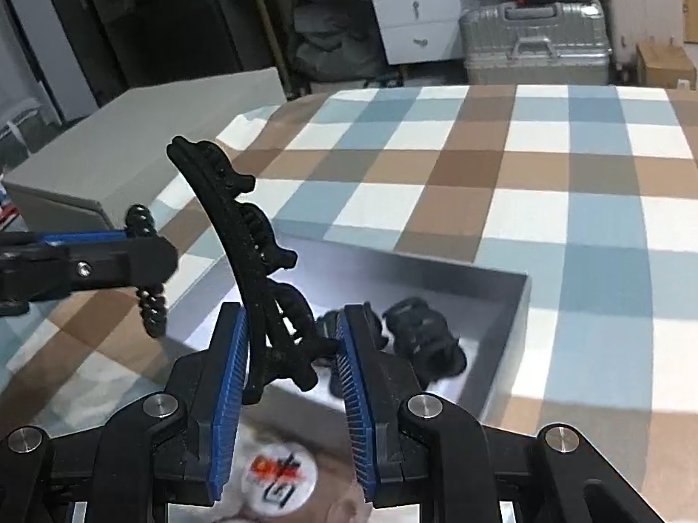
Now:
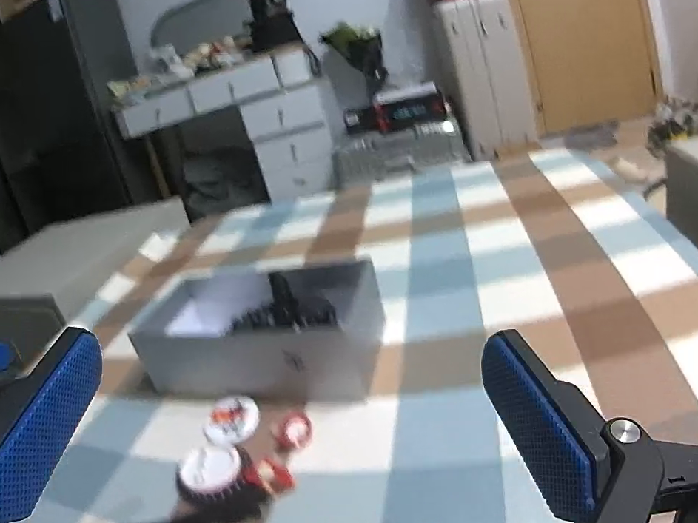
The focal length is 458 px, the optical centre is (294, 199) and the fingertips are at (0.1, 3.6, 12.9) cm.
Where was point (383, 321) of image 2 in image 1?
[524, 354]
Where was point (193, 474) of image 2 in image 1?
out of view
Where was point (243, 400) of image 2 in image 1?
[299, 452]
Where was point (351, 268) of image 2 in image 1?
[498, 273]
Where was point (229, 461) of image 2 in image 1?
out of view
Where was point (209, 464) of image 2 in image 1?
out of view
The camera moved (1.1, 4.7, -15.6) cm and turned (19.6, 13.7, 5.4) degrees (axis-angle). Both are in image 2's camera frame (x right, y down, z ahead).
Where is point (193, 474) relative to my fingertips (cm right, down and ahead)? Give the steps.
Same point in image 1: out of view, so can't triangulate
Depth: about 24.2 cm
Right of the camera: about -6.3 cm
Down from the camera: about 17.1 cm
Offset = (right, down, depth) - fingertips = (-6.3, 17.1, 24.2) - (0.1, 3.6, 12.9) = (-6.4, 13.5, 11.3) cm
Would closing now pinch that exact spot? no
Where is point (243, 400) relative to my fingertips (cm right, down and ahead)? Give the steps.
Same point in image 1: (299, 452)
Lens distortion: noticeable, but triangulation still works here
With the camera's turn undone = (299, 452) rotated by (-19.6, -13.7, -5.4) degrees = (212, 732)
Parallax in y = 732 - 400 = 332 px
Pixels from centre = 732 - 199 = 533 px
Depth = (focal length * move down - pixels from centre * move ahead) / parallax = (458 * 4.7 - 533 * (-15.6)) / 332 = (2152.6 - (-8314.8)) / 332 = 10467.4 / 332 = 31.5 cm
Right of the camera: about -3.8 cm
Down from the camera: about 15.0 cm
Offset = (right, down, depth) - fingertips = (-3.8, 15.0, 31.5) - (0.1, 3.6, 12.9) = (-3.9, 11.4, 18.6) cm
Would closing now pinch that exact spot? no
